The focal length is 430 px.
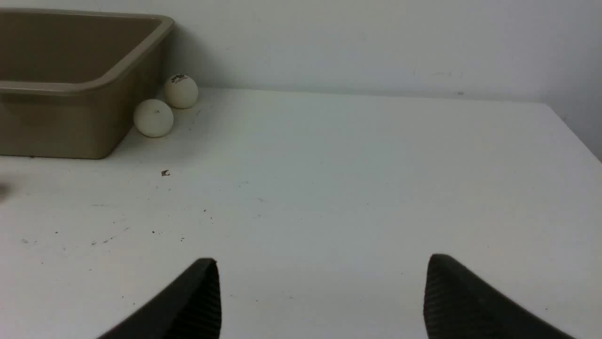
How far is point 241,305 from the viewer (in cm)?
29.2

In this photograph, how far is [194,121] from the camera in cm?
50.6

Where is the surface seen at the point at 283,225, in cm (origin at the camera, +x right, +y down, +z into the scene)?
(-2.3, 4.1, 35.9)

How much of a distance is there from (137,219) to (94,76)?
0.935ft

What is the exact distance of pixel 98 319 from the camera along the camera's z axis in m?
0.279

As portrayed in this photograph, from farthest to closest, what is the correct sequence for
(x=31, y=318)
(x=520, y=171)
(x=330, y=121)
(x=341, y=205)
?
(x=330, y=121), (x=520, y=171), (x=341, y=205), (x=31, y=318)

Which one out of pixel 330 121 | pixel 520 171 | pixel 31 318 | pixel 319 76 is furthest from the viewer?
pixel 319 76

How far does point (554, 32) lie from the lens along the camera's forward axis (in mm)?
545

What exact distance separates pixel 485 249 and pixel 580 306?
0.073m

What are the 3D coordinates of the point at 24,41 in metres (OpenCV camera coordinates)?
(-0.355, -0.168, 0.530)

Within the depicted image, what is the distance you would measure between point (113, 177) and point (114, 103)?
0.070m

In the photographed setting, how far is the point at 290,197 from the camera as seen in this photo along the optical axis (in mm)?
392

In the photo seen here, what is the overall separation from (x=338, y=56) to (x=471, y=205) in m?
0.279

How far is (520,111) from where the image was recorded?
557mm

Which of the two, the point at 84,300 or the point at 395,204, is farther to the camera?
the point at 395,204

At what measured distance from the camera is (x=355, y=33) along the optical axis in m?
0.549

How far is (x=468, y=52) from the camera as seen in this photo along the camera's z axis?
56.2 centimetres

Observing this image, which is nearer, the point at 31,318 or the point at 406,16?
the point at 31,318

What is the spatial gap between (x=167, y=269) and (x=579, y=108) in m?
0.591

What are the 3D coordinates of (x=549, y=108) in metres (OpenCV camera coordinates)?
(0.316, -0.091, 0.567)

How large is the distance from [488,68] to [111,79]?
463 mm

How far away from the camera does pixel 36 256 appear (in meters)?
0.323
